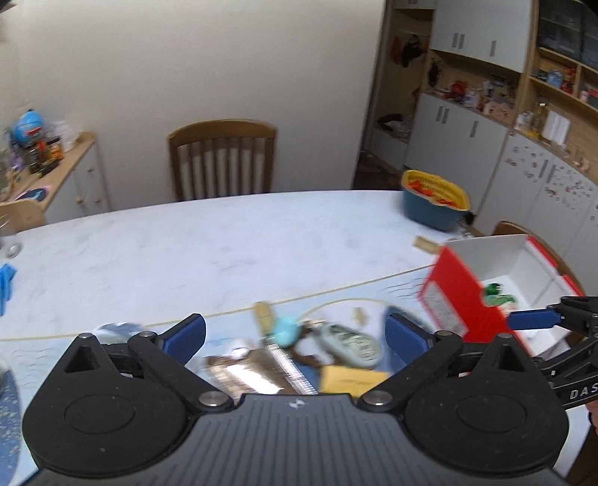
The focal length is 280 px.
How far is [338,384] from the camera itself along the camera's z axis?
0.263 meters

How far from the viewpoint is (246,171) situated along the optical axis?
121.9cm

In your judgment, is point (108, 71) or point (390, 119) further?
point (390, 119)

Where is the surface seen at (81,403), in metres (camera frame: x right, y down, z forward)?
(-0.053, 0.038, 0.045)

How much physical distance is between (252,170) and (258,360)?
1.051 metres

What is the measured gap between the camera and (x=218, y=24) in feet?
2.630

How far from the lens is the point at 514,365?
0.067 m

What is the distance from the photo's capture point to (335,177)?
4.879ft

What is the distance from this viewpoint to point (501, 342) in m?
0.077

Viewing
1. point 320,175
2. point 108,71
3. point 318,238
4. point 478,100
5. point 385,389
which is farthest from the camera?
point 478,100

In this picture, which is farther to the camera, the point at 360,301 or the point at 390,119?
the point at 390,119

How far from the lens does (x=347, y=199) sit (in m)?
0.645

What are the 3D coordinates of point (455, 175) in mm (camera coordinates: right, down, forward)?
(1379, -639, 2081)

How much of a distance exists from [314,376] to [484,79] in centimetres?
282.1

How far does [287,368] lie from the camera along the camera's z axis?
29.6cm

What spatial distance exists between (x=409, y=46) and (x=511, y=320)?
3.377 meters

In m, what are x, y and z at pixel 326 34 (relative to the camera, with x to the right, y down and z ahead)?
(0.132, -0.958, 0.971)

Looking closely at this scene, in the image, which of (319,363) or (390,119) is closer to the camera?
(319,363)

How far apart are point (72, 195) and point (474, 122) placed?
8.372 ft

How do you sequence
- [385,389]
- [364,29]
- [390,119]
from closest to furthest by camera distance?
[385,389]
[364,29]
[390,119]

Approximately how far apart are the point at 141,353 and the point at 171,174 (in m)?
1.104

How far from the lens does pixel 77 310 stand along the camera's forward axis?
0.314m

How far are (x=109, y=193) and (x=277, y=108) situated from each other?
852 mm
